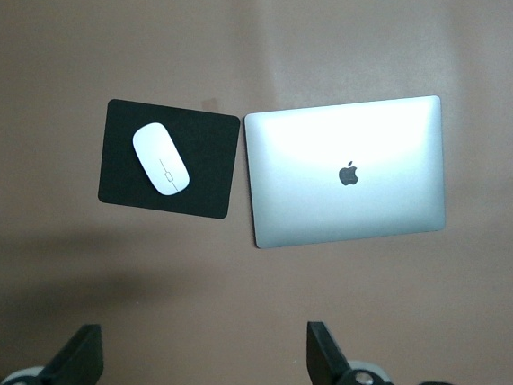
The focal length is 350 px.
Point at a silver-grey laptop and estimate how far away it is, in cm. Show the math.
Pixel: (348, 172)
Edges: (249, 181), (442, 163)
Size in the image = √((442 − 249)² + (181 − 163)²) = 194 px
True size ≈ 30.3 cm
Depth = focal length × true size ÷ size in the image = 350 × 30.3 ÷ 194 = 54.7 cm
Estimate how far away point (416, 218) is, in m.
0.551
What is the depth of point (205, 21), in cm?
52.1
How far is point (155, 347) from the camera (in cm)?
57.6
